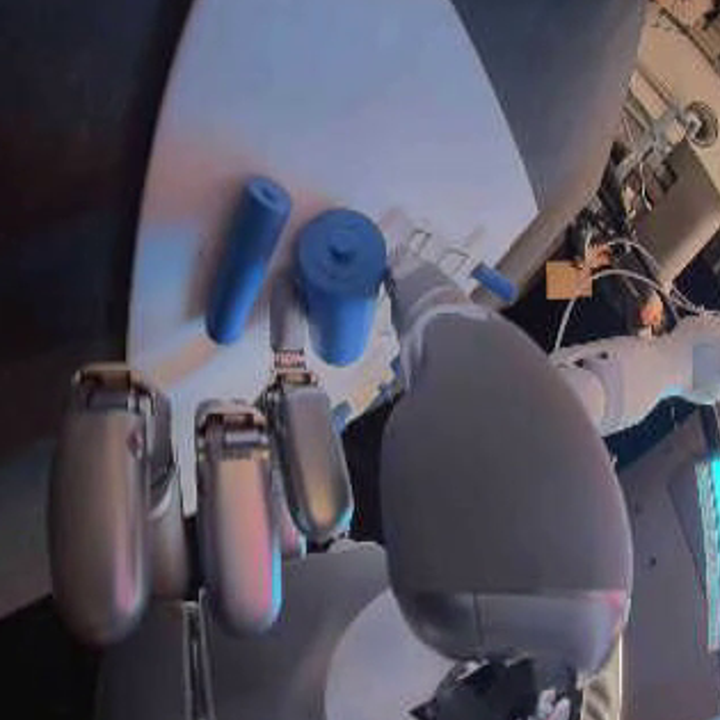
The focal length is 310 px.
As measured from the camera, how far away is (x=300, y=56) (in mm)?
64

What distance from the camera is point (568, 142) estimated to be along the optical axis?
224 mm

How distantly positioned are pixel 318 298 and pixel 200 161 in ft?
0.199

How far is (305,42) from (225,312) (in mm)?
69

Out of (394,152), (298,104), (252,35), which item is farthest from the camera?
(394,152)

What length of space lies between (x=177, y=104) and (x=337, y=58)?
0.143 ft

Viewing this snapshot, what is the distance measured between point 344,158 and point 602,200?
0.851 metres

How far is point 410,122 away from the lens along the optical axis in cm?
10.5

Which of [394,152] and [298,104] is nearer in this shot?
[298,104]

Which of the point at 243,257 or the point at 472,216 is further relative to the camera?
the point at 472,216

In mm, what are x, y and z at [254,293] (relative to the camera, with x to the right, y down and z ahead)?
(-34, -17, 96)

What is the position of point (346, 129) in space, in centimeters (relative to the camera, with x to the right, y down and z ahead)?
(-0.4, -6.1, 9.1)

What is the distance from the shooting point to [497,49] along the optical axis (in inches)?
3.83

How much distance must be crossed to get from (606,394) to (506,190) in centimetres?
29.1

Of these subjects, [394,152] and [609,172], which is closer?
[394,152]

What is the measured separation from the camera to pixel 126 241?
0.229 ft

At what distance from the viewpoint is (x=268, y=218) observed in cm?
7.8

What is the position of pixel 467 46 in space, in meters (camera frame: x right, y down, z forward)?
(0.041, -0.095, 0.090)

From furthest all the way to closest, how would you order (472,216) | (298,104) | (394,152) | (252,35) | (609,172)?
(609,172) > (472,216) > (394,152) > (298,104) > (252,35)

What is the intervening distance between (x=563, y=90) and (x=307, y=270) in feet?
0.658

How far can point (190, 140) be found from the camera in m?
0.062

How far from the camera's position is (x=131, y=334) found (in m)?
0.089

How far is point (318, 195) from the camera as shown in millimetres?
106
